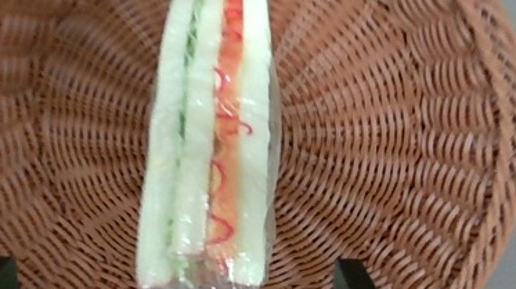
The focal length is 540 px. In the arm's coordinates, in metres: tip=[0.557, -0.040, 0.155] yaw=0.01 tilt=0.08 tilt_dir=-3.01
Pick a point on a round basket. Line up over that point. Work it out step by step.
Round basket: pixel (422, 103)
Where the gripper would land: (193, 222)
Offset right in the picture ≈ 0.111 m
Offset up in the picture ≈ 0.023 m
Picture right, in the arm's axes = (cos(yaw), sin(yaw)) = (cos(0.01), sin(0.01)) = (1.000, 0.010)
Picture up, in the arm's axes = (-sin(yaw), cos(yaw)) = (-0.010, 1.000)
Move = offset right × picture right + offset up × picture up = 0.111 × (1.000, 0.010) + 0.023 × (-0.010, 1.000) = (0.111, 0.024) m
New position = tip + move = (0.557, -0.040) + (0.111, 0.024) = (0.668, -0.016) m
Distance to move = √(0.111² + 0.024²) = 0.114 m
Lined up before moving (within 0.02 m)? 0.114 ≥ 0.02, so no
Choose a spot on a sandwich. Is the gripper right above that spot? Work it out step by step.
Sandwich: pixel (206, 138)
Where the gripper would land: (193, 222)
Offset right in the picture ≈ 0.002 m
Offset up in the picture ≈ 0.025 m
Picture right, in the arm's axes = (cos(yaw), sin(yaw)) = (cos(0.01), sin(0.01)) = (1.000, 0.010)
Picture up, in the arm's axes = (-sin(yaw), cos(yaw)) = (-0.010, 1.000)
Move = offset right × picture right + offset up × picture up = 0.002 × (1.000, 0.010) + 0.025 × (-0.010, 1.000) = (0.002, 0.025) m
New position = tip + move = (0.557, -0.040) + (0.002, 0.025) = (0.559, -0.015) m
Distance to move = √(0.002² + 0.025²) = 0.025 m
Lined up (within 0.02 m)? 0.025 ≥ 0.02, so no
